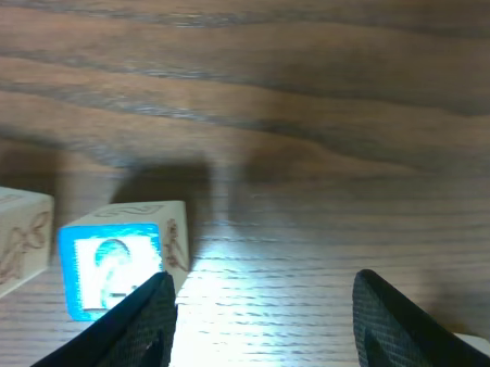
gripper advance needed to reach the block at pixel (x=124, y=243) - 1.3 centimeters
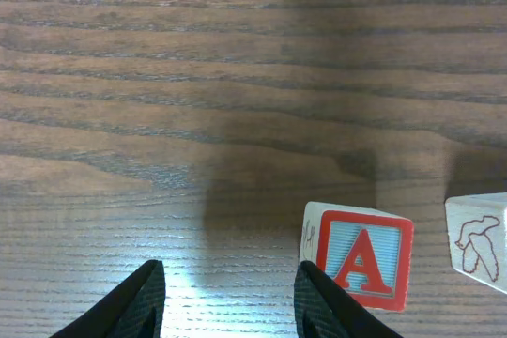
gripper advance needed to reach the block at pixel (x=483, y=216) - 1.5 centimeters
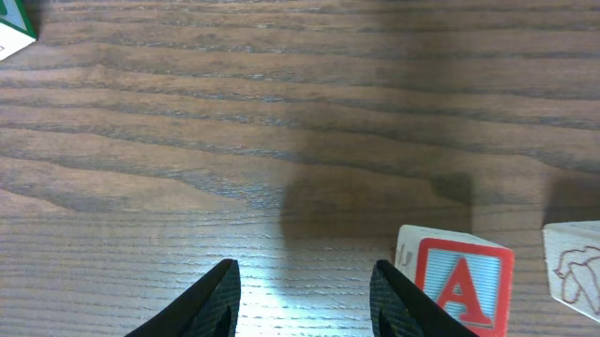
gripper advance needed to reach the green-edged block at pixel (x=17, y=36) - 8.2 centimeters
